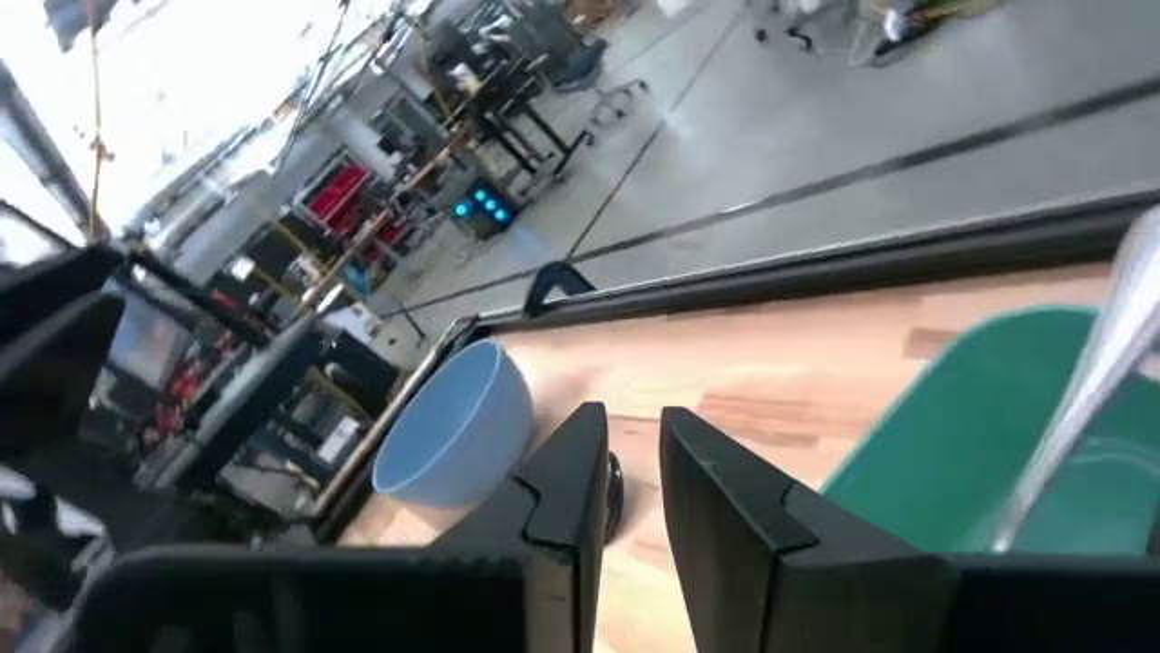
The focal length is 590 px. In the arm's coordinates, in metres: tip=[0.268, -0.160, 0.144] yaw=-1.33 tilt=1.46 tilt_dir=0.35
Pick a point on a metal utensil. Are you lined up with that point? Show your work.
Metal utensil: at (1106, 365)
Going straight down, the gripper lands: below the image
Offset right in the image ≈ 0.085 m
Offset up in the image ≈ 0.048 m
Image right, in the arm's axes = (cos(yaw), sin(yaw)) = (cos(-1.33), sin(-1.33)) = (0.238, -0.971)
Image up, in the arm's axes = (-sin(yaw), cos(yaw)) = (0.971, 0.238)
Move = offset right × image right + offset up × image up = 0.085 × (0.238, -0.971) + 0.048 × (0.971, 0.238) = (0.067, -0.071) m
New position = tip + move = (0.268, -0.160) + (0.067, -0.071) = (0.335, -0.231) m
Length of the move = √(0.067² + (-0.071)²) = 0.098 m
Lined up (within 0.02 m)? 0.098 ≥ 0.02, so no
